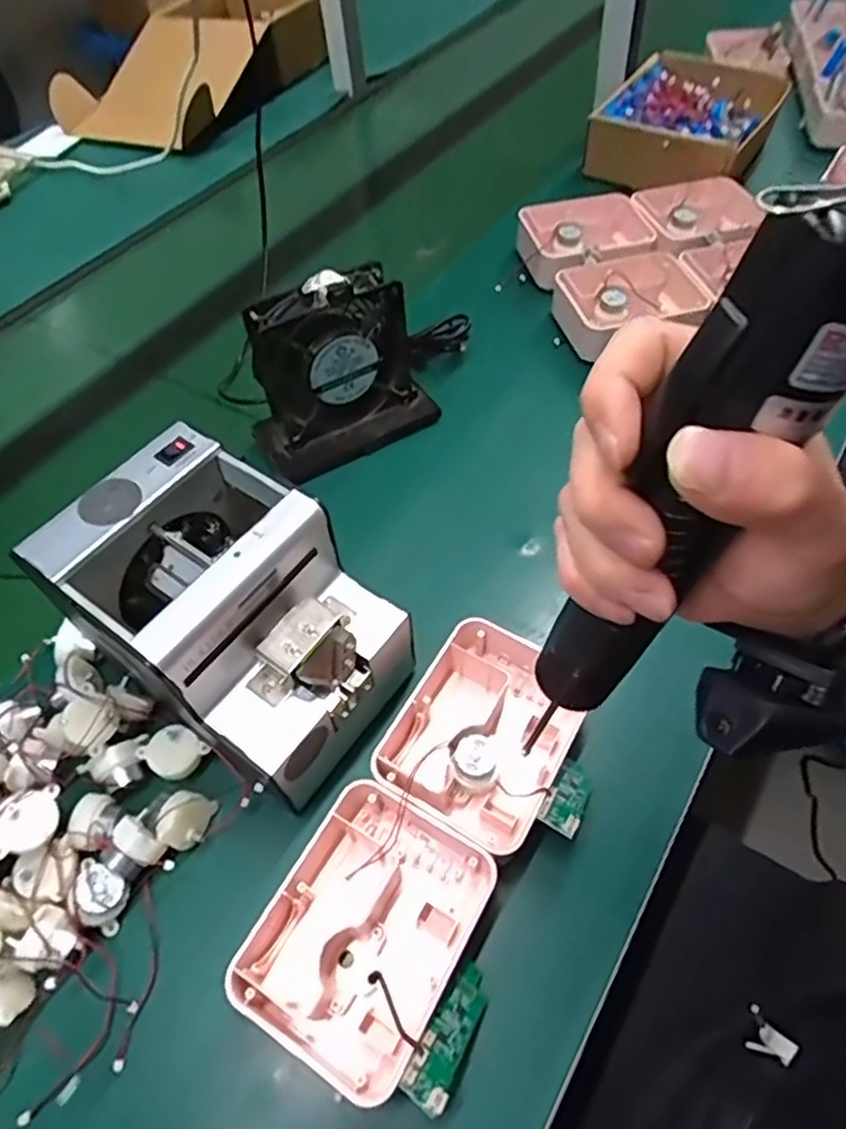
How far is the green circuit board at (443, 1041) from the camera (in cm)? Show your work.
Edge pixels: (481, 972), (417, 1108)
Physical size ~ 7.6 cm
Size in pixels = sqrt((481 - 417)**2 + (1108 - 972)**2) = 150 px
Focal length ~ 670 px
Depth = focal length * physical size / size in pixels = 670 * 7.6 / 150 = 33.9 cm
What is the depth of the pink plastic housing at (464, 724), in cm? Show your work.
Edge pixels: (535, 645), (428, 812)
Physical size ~ 12.7 cm
Size in pixels = sqrt((535 - 428)**2 + (812 - 645)**2) = 198 px
Depth = focal length * physical size / size in pixels = 670 * 12.7 / 198 = 43.0 cm
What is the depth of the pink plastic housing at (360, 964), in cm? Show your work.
Edge pixels: (447, 827), (297, 1058)
Physical size ~ 15.0 cm
Size in pixels = sqrt((447 - 297)**2 + (1058 - 827)**2) = 275 px
Depth = focal length * physical size / size in pixels = 670 * 15.0 / 275 = 36.5 cm
